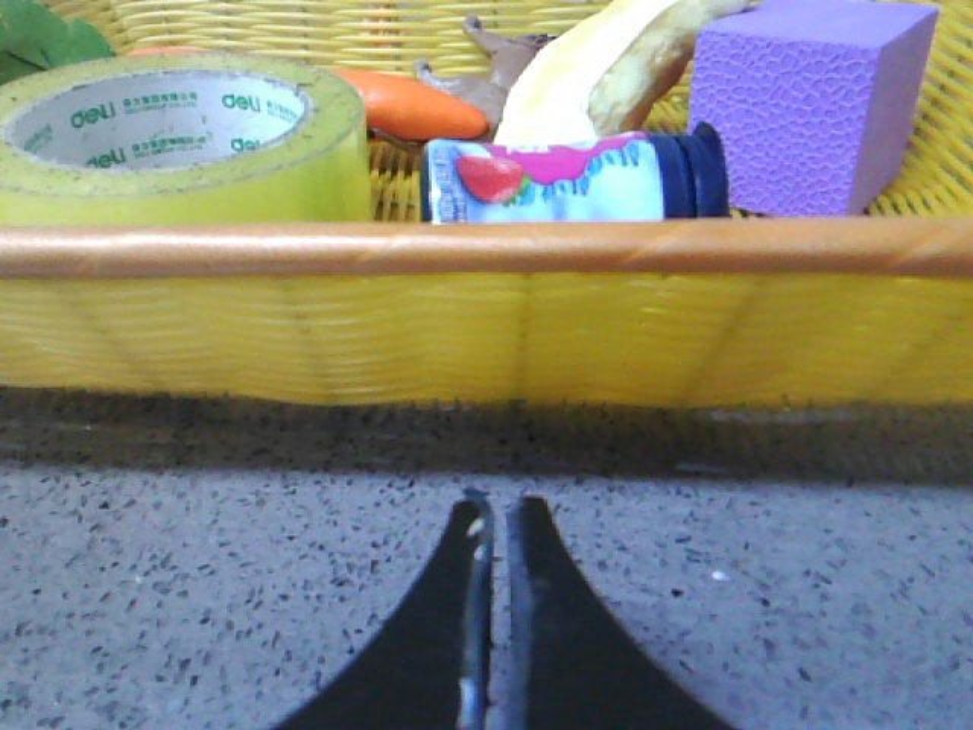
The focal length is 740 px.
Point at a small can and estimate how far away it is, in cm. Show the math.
Location: (633, 175)
Edges: (421, 186), (725, 169)
Apparent size = sqrt((725 - 421)^2 + (186 - 169)^2) = 304 px
Real size: about 7.9 cm
Distance from the camera = focal length * real size / apparent size = 740 * 7.9 / 304 = 19.2 cm
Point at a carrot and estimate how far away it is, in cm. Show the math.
Location: (411, 110)
Edges: (398, 136), (416, 81)
Apparent size = sqrt((416 - 398)^2 + (136 - 81)^2) = 58 px
Real size: about 2.2 cm
Distance from the camera = focal length * real size / apparent size = 740 * 2.2 / 58 = 28.1 cm
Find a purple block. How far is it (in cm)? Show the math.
Location: (809, 84)
Edges: (690, 107), (914, 107)
Apparent size = 914 - 690 = 224 px
Real size: about 7.6 cm
Distance from the camera = focal length * real size / apparent size = 740 * 7.6 / 224 = 25.1 cm
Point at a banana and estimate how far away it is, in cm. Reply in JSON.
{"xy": [593, 84], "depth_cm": 26.8}
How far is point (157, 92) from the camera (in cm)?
24.3
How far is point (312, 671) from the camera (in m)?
0.141
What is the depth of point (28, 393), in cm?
20.2
